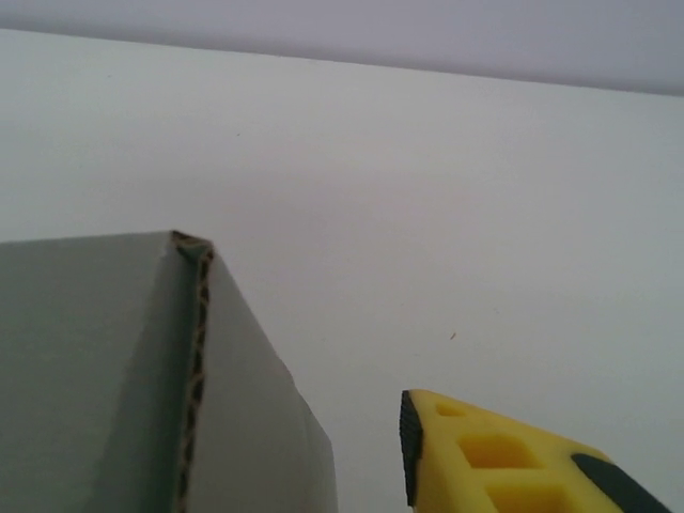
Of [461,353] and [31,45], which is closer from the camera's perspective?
[461,353]

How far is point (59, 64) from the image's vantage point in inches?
14.22

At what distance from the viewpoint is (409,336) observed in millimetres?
263

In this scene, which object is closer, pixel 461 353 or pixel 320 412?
pixel 320 412

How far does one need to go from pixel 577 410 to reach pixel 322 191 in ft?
0.728

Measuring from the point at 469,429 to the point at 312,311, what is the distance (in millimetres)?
198

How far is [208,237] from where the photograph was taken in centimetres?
28.6

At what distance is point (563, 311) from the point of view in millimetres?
282

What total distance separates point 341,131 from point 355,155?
0.093 feet

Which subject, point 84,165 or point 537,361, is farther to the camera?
point 84,165

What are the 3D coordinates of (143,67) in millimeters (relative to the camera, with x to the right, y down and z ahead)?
(-179, -168, 369)

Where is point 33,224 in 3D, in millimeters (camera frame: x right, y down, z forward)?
(-210, -21, 279)

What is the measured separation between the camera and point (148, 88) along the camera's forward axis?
0.357m

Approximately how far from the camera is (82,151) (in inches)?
12.41

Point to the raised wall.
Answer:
(129, 374)

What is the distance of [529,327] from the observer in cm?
27.4

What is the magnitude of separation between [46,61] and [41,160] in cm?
12.0

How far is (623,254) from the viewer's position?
0.312 metres
